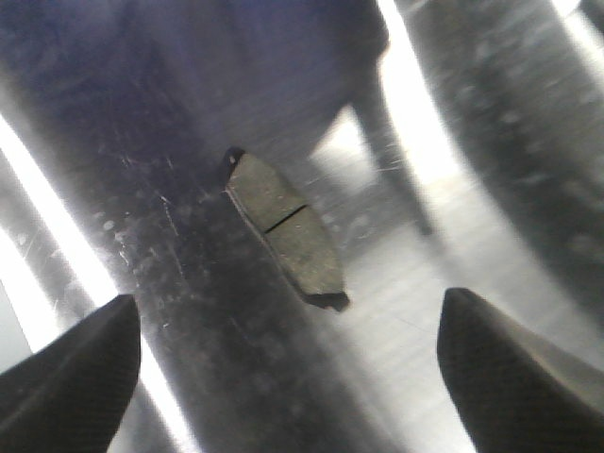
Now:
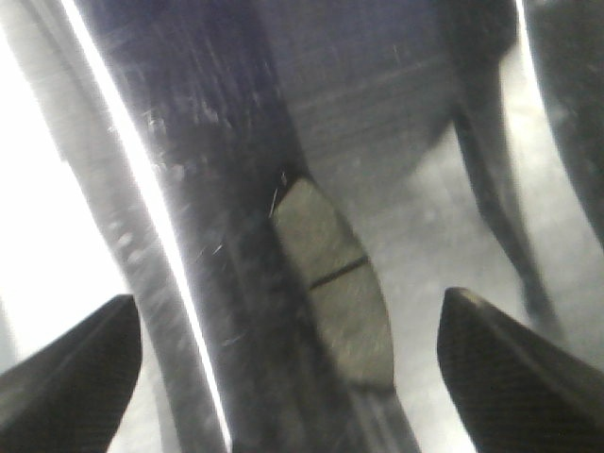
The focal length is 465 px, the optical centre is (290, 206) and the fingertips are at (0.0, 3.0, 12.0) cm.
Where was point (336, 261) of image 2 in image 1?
[284, 209]
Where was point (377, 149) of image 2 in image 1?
[299, 129]
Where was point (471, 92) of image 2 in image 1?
[360, 82]
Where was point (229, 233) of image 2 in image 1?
[195, 207]
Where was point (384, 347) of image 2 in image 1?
[333, 266]
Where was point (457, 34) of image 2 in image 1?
[341, 44]
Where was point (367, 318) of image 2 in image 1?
[316, 246]
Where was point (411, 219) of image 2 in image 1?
[334, 174]
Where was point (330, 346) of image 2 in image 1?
[291, 273]
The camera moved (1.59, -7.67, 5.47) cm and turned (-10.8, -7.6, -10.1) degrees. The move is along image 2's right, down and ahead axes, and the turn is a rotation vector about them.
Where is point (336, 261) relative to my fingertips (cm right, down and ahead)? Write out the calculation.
Same point in image 1: (284, 209)
Lens distortion: small
With the camera's turn undone = (284, 209) rotated by (10.8, 7.6, 10.1) degrees = (354, 125)
Parallax in y = 125 - 261 = -136 px
Pixels from centre = 125 - 206 = -81 px
Depth = (focal length * move down - pixels from centre * move ahead) / parallax = (465 * (-7.67) - (-81) * 5.47) / (-136) = (-3566.55 - (-443.07)) / (-136) = -3123.48 / (-136) = 23.0 cm
Right of the camera = (x - centre x) * depth / focal length = (336 - 290) * 23.0 / 465 = 2.3 cm
Down from the camera = (y - centre y) * depth / focal length = (261 - 206) * 23.0 / 465 = 2.7 cm
From the fingertips = (right, down, depth) - fingertips = (2.3, 2.7, 23.0) - (0.0, 3.0, 12.0) = (2.3, -0.3, 11.0) cm
Is that point where the fingertips would close? no
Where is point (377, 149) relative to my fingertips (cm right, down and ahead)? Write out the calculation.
Same point in image 1: (299, 129)
Lens distortion: small
With the camera's turn undone = (299, 129) rotated by (10.8, 7.6, 10.1) degrees = (386, 42)
Parallax in y = 42 - 149 = -107 px
Pixels from centre = 42 - 206 = -164 px
Depth = (focal length * move down - pixels from centre * move ahead) / parallax = (465 * (-7.67) - (-164) * 5.47) / (-107) = (-3566.55 - (-897.08)) / (-107) = -2669.47 / (-107) = 24.9 cm
Right of the camera = (x - centre x) * depth / focal length = (377 - 290) * 24.9 / 465 = 4.7 cm
Down from the camera = (y - centre y) * depth / focal length = (149 - 206) * 24.9 / 465 = -3.1 cm
From the fingertips = (right, down, depth) - fingertips = (4.7, -3.1, 24.9) - (0.0, 3.0, 12.0) = (4.7, -6.1, 12.9) cm
Is that point where the fingertips would close? no
